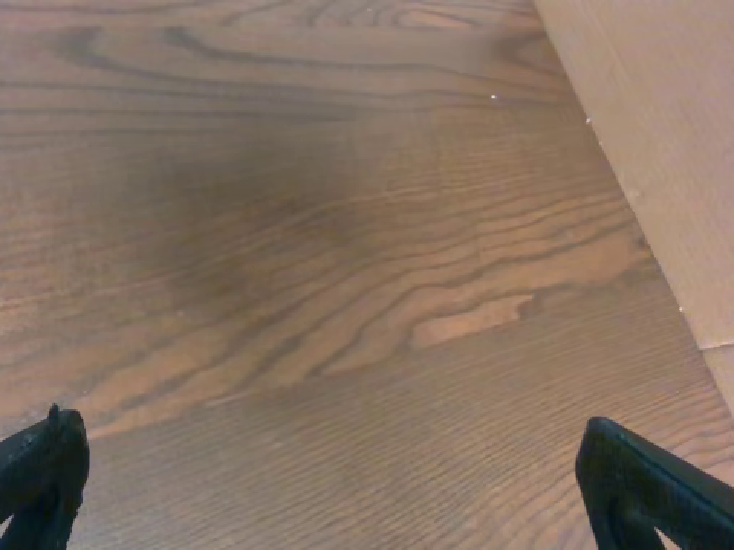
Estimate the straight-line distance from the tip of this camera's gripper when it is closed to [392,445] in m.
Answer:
0.250

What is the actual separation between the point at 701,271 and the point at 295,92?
0.390 meters

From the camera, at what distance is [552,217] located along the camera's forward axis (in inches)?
18.03

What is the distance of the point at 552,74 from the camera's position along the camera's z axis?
53.0 centimetres

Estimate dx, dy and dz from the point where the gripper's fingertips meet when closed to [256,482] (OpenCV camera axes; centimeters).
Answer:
(-6.0, 8.9, 19.7)

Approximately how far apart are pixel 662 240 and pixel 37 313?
0.520m

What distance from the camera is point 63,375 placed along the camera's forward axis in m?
0.272

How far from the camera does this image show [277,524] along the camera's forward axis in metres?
0.289

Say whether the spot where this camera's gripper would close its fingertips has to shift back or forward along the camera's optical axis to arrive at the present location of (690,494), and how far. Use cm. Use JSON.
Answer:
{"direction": "back", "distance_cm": 2.4}

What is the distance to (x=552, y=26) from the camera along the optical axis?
54.7 cm

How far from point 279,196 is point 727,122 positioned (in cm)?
37.3

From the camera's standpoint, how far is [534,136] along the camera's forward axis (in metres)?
0.486

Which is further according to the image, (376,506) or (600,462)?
(376,506)

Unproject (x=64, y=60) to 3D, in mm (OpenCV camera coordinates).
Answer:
(-214, -153, 334)

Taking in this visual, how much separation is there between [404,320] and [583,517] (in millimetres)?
190

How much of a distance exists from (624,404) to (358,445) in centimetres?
23.4

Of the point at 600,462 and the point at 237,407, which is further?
the point at 237,407

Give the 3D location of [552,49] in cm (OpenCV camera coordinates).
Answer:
(19.8, -24.2, 54.4)

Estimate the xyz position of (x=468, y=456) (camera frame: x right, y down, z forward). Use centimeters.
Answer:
(7.0, 12.6, 34.9)

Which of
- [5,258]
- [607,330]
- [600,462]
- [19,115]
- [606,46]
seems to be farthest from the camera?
[606,46]

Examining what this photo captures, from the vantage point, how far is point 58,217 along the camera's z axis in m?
0.299

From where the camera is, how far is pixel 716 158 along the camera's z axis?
17.24 inches

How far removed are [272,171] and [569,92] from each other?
0.344 m

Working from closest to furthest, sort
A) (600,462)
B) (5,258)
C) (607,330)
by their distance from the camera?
(600,462) < (5,258) < (607,330)

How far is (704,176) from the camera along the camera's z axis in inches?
17.64

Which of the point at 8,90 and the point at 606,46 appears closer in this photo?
the point at 8,90

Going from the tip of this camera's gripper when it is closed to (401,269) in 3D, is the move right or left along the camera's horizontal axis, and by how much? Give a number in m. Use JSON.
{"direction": "right", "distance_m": 0.032}
